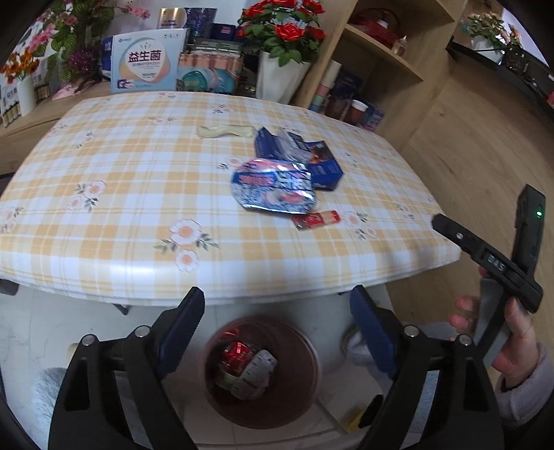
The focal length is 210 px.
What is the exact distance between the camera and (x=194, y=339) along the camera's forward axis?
576 mm

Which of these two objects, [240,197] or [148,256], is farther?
[240,197]

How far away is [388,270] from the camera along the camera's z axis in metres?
0.324

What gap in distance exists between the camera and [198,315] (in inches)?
3.89

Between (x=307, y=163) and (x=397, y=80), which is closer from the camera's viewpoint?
(x=307, y=163)

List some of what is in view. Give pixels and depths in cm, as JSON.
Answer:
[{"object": "dropped wrapper", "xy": [255, 376], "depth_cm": 50.2}, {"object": "trash bin", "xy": [305, 353], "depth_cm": 43.7}]

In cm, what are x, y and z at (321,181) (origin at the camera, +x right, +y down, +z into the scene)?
(7.9, -8.2, 35.1)

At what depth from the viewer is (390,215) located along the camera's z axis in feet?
1.346

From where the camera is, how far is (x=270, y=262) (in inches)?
10.11

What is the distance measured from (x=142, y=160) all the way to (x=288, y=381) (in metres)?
0.634

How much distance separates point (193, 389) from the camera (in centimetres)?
47.5

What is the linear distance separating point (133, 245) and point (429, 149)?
1020mm

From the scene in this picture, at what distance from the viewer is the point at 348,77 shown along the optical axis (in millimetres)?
779

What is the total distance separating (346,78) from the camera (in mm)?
784

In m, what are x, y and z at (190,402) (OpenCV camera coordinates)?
(-0.256, 0.520, 0.445)

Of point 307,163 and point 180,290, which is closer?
point 180,290

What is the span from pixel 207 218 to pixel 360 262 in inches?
9.12

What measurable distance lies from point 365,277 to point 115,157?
1.513ft
